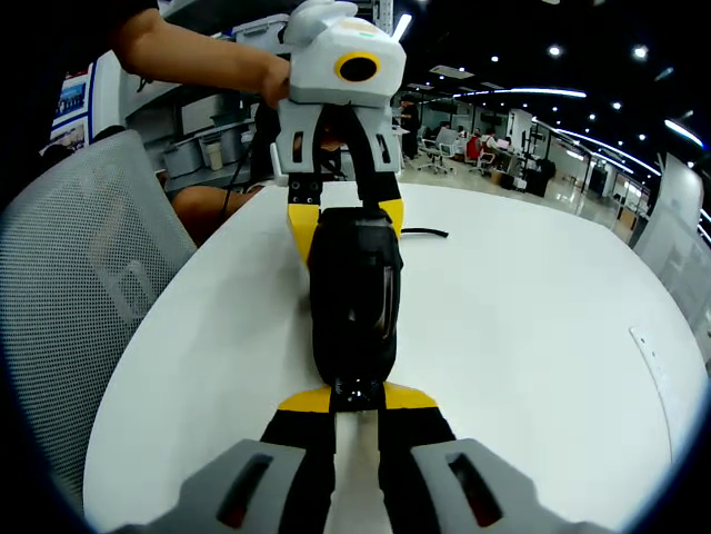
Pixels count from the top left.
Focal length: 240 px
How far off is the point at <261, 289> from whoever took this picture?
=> About 0.201m.
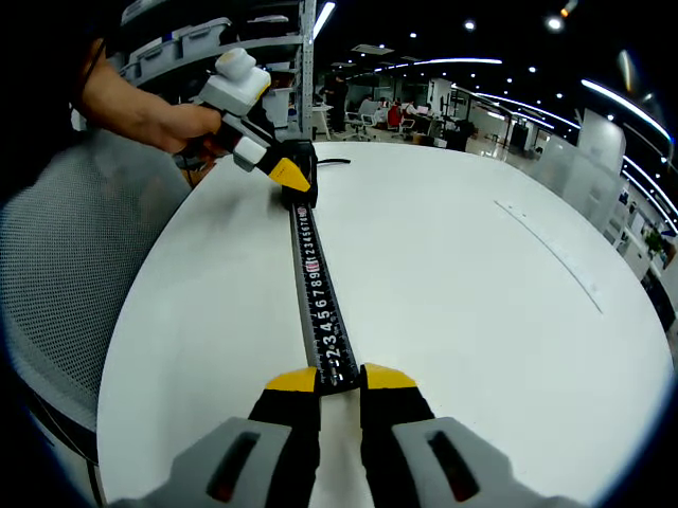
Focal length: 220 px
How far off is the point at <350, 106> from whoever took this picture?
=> About 4.500m.
